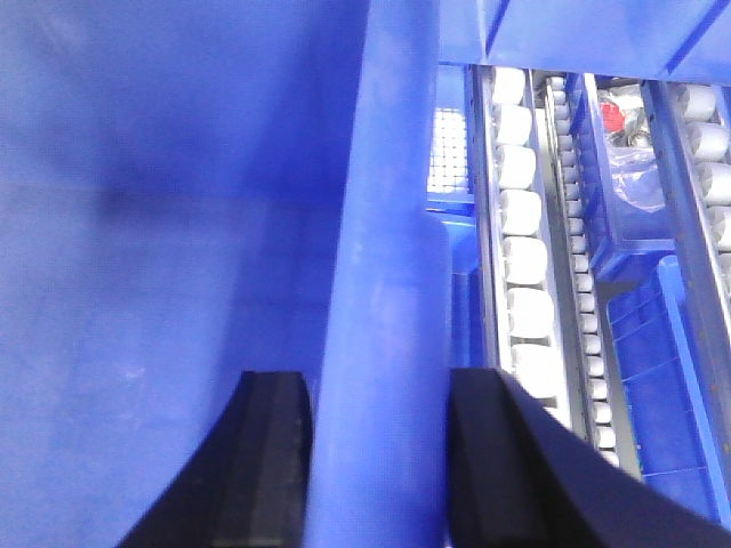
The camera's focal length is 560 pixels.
Q1. Camera distance of the blue bin located at (173, 228)?
A1. It's roughly 0.308 m from the lens.

Q2. Camera distance of the surface at (273, 468)?
A2. It's roughly 0.085 m from the lens.

Q3. Camera distance of the surface at (243, 159)?
A3. It's roughly 0.282 m from the lens.

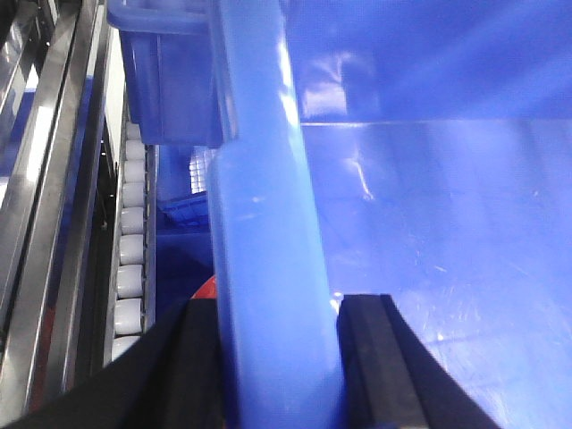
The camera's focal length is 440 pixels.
Q4. Camera distance of the surface at (399, 248)?
A4. It's roughly 0.291 m from the lens.

Q5. Camera distance of the blue bin located at (447, 224)?
A5. It's roughly 0.303 m from the lens.

Q6. Camera distance of the surface at (500, 134)?
A6. It's roughly 0.335 m from the lens.

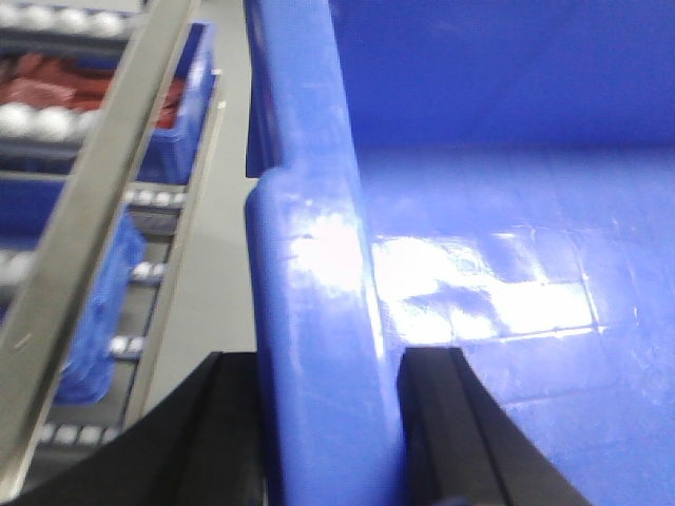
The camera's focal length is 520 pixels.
Q7. Camera distance of the blue bin located at (486, 222)?
A7. It's roughly 0.303 m from the lens.

Q8. Camera distance of the surface at (266, 172)?
A8. It's roughly 0.108 m from the lens.

Q9. Camera distance of the surface at (556, 391)?
A9. It's roughly 0.278 m from the lens.

